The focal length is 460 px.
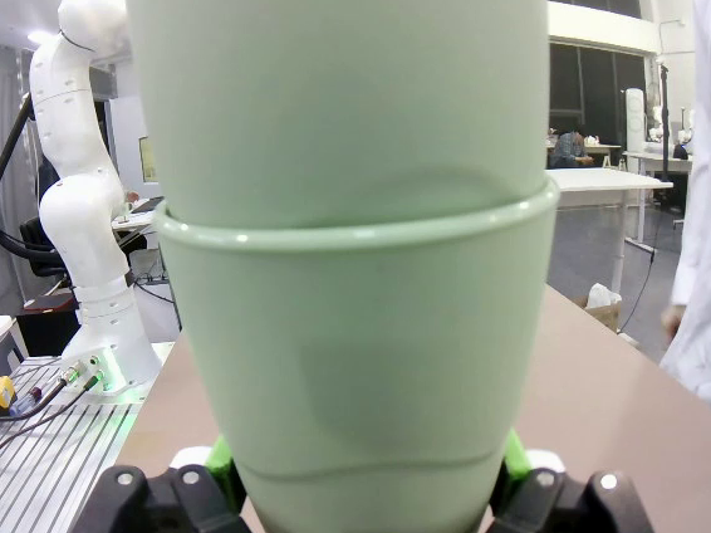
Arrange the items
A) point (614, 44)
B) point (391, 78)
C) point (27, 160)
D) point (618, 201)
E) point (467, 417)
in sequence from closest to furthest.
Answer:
point (391, 78) → point (467, 417) → point (618, 201) → point (27, 160) → point (614, 44)

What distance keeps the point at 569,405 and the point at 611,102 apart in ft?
23.526

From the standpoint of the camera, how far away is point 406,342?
0.202ft

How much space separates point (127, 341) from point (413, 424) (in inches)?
31.78

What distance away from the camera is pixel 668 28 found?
4660 mm

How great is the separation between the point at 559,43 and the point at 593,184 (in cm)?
505.8

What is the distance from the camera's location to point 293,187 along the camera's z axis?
5.4cm

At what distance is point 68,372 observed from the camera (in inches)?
27.22

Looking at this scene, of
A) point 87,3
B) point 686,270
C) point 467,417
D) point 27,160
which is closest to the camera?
point 467,417

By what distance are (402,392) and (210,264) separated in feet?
0.111

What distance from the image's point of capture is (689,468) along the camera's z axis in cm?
28.6

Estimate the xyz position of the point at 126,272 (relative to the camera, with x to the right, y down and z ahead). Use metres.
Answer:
(-0.420, 0.010, 0.754)

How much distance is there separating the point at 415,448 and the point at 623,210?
234.2cm

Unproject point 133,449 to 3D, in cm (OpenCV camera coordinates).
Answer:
(-22.6, 18.7, 39.6)

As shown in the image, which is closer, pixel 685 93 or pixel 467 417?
pixel 467 417

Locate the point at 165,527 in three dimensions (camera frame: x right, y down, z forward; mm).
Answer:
(-42, 58, 83)

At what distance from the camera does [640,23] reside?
16.562 ft

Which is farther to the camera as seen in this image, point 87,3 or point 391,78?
point 87,3

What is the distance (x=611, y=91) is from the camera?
19.171ft

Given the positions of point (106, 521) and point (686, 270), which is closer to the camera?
point (106, 521)

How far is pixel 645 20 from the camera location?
5.039 m

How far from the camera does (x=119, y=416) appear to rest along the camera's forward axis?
673mm

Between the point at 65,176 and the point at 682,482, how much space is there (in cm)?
90.7
